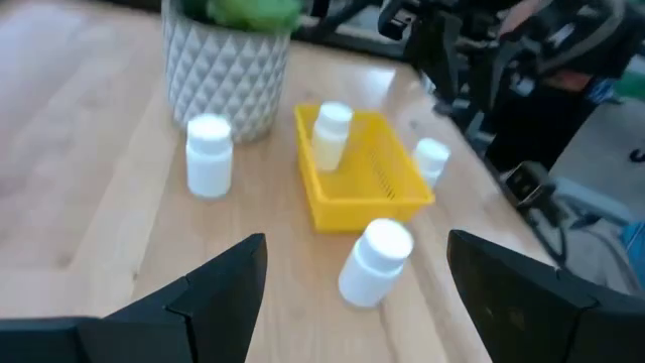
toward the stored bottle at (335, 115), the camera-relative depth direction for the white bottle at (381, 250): farther
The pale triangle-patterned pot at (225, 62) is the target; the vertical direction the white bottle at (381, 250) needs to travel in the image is up.
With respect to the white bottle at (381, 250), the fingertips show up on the left side of the frame.
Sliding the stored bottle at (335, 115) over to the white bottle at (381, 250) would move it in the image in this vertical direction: down.
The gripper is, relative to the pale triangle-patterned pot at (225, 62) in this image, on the right.
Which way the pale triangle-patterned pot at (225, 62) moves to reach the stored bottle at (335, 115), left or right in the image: right.
